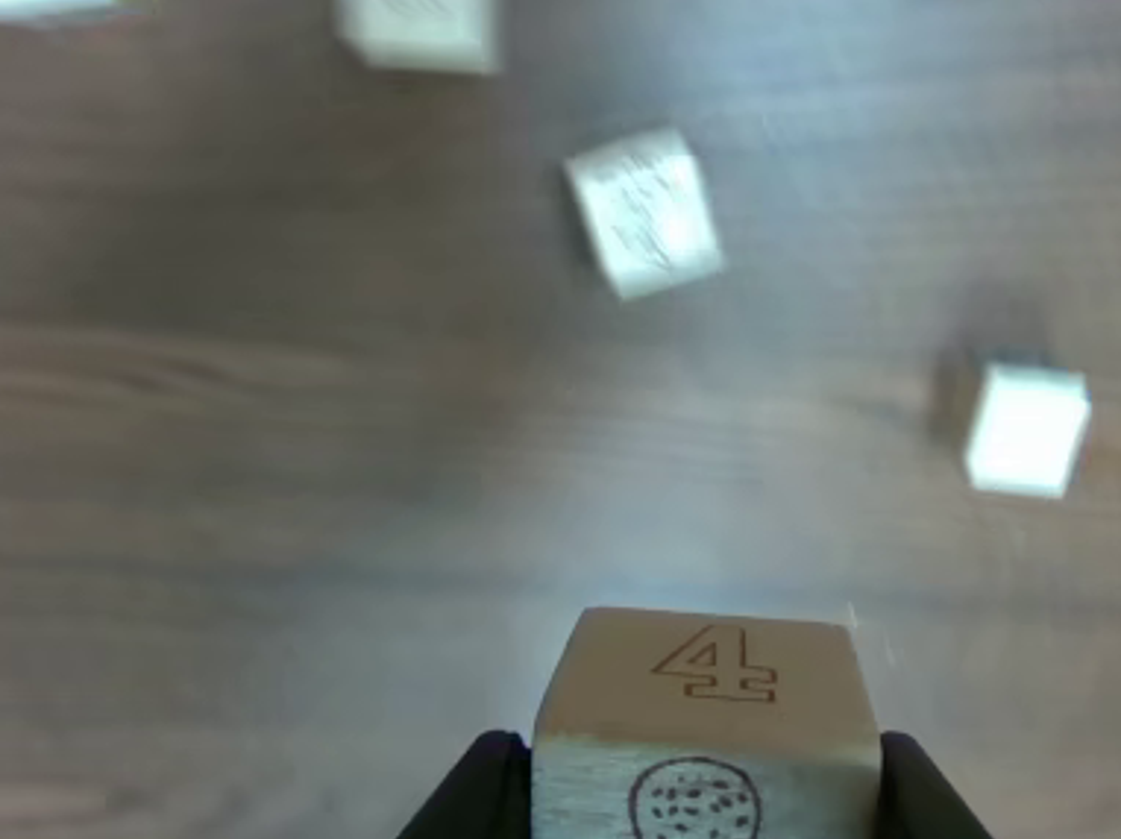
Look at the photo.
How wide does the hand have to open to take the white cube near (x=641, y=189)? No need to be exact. 3 cm
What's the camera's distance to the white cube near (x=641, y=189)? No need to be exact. 23 cm
